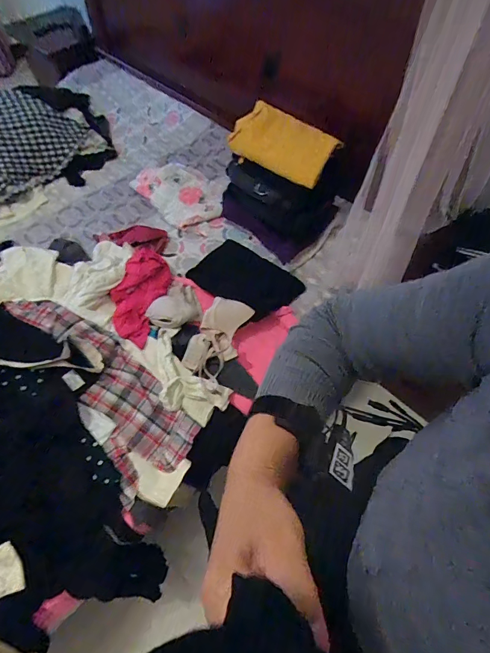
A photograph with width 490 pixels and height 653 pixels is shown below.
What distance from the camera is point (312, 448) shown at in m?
0.318

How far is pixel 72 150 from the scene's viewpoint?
4.876 feet

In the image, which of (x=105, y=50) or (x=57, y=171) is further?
(x=105, y=50)

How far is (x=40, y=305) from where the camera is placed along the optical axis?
961mm

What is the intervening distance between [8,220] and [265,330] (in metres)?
1.041

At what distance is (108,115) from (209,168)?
0.766 m

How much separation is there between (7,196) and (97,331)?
772 mm

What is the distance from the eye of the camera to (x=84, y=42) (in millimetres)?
2241

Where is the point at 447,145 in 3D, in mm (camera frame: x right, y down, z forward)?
(334, -298, 611)

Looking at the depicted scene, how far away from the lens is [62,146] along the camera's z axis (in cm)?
147.1

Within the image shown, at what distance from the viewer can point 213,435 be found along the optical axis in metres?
0.902

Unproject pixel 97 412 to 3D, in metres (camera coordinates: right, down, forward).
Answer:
(-0.352, 0.207, 0.886)

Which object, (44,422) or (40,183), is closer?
(44,422)

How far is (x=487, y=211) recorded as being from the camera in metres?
0.935

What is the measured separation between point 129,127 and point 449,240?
153.0 centimetres

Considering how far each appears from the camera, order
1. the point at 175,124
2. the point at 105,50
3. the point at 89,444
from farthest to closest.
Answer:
the point at 105,50
the point at 175,124
the point at 89,444

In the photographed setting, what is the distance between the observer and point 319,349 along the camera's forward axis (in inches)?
14.07

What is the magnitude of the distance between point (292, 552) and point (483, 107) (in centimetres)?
64.6

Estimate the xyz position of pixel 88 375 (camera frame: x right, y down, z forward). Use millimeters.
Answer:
(-385, 120, 908)

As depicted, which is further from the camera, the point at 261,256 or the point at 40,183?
the point at 40,183

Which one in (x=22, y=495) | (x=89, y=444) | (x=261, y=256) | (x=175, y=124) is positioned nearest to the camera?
(x=22, y=495)

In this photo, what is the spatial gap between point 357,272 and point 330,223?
0.191 m

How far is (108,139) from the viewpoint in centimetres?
165.6
